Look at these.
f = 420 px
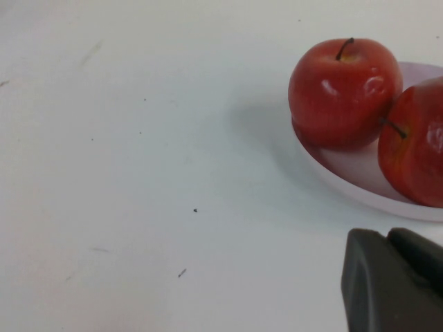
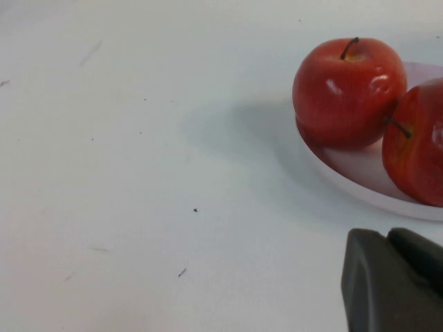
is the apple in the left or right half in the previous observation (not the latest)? Right.
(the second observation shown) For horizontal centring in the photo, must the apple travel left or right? Left.
